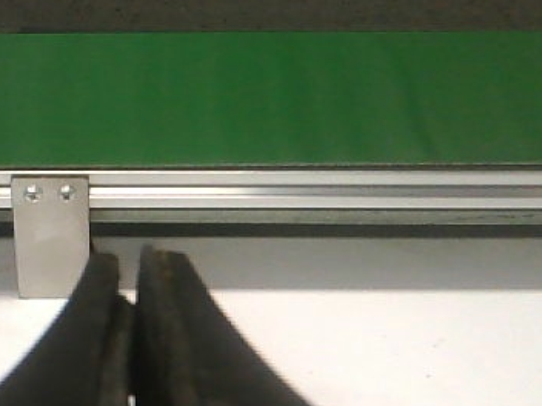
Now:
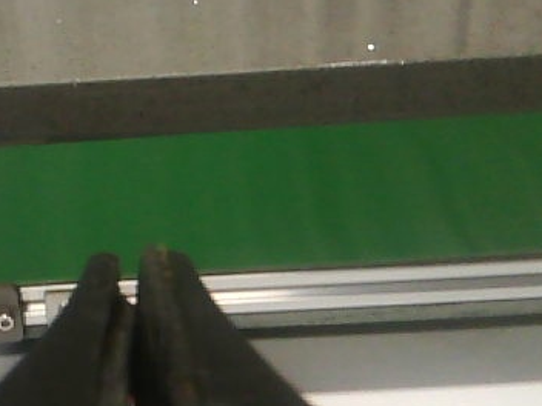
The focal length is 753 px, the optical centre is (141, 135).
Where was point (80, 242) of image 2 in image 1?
[48, 130]
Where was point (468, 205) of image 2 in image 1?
[442, 116]
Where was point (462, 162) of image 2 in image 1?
[439, 75]
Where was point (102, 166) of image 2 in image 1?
[74, 58]
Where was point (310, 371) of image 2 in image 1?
[269, 270]
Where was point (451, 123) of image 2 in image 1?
[432, 38]
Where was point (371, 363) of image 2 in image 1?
[330, 266]
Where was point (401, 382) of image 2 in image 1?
[357, 285]
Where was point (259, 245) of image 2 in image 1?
[230, 143]
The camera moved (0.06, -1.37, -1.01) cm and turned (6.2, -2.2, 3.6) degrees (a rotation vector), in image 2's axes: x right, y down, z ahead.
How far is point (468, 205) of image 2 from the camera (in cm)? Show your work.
Match in image 1: (442, 116)
Lens distortion: small
Corrected for the turn = (442, 116) rotated by (-6.2, 2.2, -3.6) degrees = (477, 178)
Parallax in y = 178 - 205 = -27 px
Pixels from centre = 178 - 135 = 43 px
Depth = (focal length * move down - pixels from centre * move ahead) / parallax = (753 * (-1.37) - 43 * (-1.01)) / (-27) = (-1031.61 - (-43.43)) / (-27) = -988.18 / (-27) = 36.6 cm
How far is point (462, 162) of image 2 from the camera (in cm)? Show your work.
Match in image 1: (439, 75)
Lens distortion: small
Corrected for the turn = (439, 75) rotated by (-6.2, 2.2, -3.6) degrees = (470, 137)
Parallax in y = 137 - 162 = -25 px
Pixels from centre = 137 - 135 = 2 px
Depth = (focal length * move down - pixels from centre * move ahead) / parallax = (753 * (-1.37) - 2 * (-1.01)) / (-25) = (-1031.61 - (-2.02)) / (-25) = -1029.59 / (-25) = 41.2 cm
